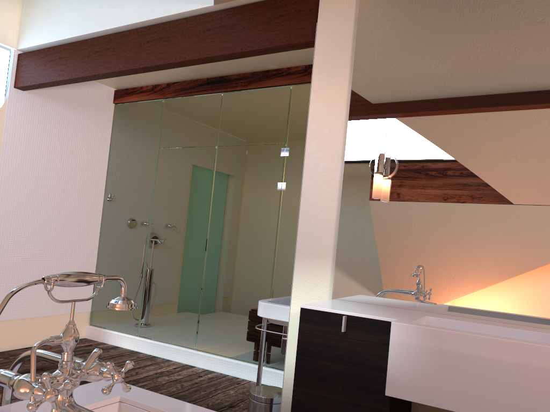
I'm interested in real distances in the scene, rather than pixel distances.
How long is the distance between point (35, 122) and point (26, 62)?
0.50m

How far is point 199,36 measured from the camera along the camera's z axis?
2997 millimetres

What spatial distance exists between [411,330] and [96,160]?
386 centimetres

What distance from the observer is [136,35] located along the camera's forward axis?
329 centimetres

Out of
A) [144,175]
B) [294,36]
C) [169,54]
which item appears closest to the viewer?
[294,36]

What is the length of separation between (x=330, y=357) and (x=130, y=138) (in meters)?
3.48

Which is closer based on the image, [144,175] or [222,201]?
[222,201]

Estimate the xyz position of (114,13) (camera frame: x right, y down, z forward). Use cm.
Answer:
(-115, -152, 341)

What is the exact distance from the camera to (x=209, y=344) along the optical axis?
4007mm

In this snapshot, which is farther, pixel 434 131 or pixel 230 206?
pixel 230 206

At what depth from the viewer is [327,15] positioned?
8.36 feet

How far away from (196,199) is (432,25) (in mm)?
2513

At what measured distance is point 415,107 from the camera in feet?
7.31

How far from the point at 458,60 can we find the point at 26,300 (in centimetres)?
387

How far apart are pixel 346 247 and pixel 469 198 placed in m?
0.60

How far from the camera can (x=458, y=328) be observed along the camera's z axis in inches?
75.6

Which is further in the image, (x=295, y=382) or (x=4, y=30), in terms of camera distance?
(x=4, y=30)

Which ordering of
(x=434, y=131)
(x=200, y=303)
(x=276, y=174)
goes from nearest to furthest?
(x=434, y=131)
(x=276, y=174)
(x=200, y=303)

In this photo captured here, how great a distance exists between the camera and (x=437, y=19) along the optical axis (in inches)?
87.9

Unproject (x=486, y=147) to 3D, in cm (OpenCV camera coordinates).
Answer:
(91, -34, 205)

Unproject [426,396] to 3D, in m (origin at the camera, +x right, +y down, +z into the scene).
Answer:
(0.53, 0.61, 1.68)

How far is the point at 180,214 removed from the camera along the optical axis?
14.0 ft

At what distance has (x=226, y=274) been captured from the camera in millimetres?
3956
